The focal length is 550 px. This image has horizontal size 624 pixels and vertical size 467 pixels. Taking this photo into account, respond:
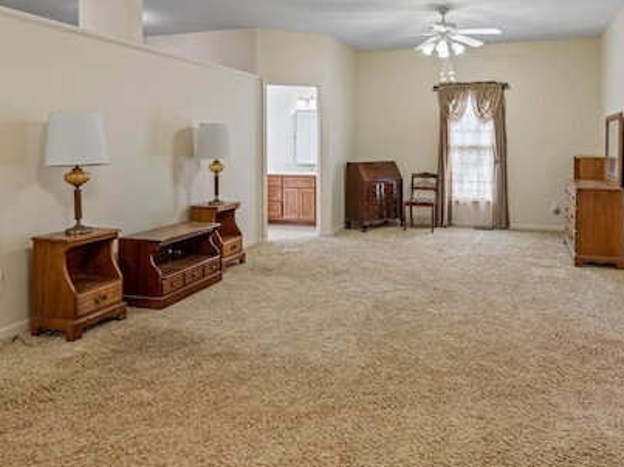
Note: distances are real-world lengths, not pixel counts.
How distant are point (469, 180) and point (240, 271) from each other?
4299 mm

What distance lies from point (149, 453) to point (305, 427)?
604mm

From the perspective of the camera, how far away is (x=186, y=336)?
3.60 meters

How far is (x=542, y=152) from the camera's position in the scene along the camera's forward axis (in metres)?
7.79

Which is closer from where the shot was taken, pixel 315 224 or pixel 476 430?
pixel 476 430

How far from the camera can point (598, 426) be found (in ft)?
7.14

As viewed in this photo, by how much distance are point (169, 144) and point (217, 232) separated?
93 cm

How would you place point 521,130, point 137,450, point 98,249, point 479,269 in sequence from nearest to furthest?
point 137,450, point 98,249, point 479,269, point 521,130

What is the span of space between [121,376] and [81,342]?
0.72 metres

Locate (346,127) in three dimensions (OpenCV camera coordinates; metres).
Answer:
(0.53, -1.61, 8.32)

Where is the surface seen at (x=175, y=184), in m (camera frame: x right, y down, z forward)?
(-1.28, -0.47, 5.40)

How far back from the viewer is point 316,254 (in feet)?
20.7

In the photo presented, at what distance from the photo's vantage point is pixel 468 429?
2.22m

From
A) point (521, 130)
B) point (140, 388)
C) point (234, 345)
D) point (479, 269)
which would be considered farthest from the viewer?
point (521, 130)

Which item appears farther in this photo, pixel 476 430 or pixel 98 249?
pixel 98 249

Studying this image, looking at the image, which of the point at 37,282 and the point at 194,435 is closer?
the point at 194,435

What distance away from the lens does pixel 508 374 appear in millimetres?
2748

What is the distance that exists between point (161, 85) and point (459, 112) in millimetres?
4721

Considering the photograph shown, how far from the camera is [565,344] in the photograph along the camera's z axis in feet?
10.4

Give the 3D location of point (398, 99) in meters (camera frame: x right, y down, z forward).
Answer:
(1.37, -2.10, 8.48)

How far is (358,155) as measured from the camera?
29.0 ft

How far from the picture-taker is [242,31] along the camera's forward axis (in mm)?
7214

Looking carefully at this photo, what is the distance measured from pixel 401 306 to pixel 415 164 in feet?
15.8
